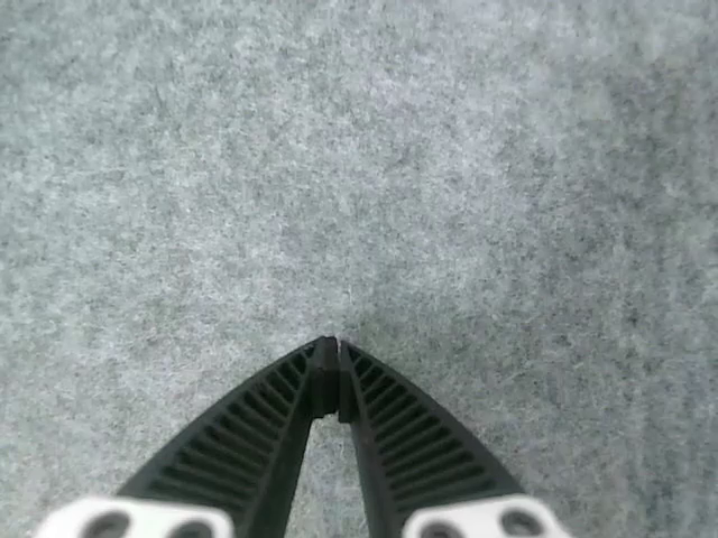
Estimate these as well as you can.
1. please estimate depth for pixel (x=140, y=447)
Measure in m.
roughly 0.137 m
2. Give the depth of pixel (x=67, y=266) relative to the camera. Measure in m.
roughly 0.143 m
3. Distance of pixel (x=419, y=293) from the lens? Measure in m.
roughly 0.139 m
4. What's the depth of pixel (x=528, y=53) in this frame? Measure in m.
roughly 0.145 m
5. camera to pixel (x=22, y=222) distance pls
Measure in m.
roughly 0.144 m
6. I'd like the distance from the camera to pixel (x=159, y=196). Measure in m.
roughly 0.144 m
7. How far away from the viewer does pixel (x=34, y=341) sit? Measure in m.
roughly 0.140 m
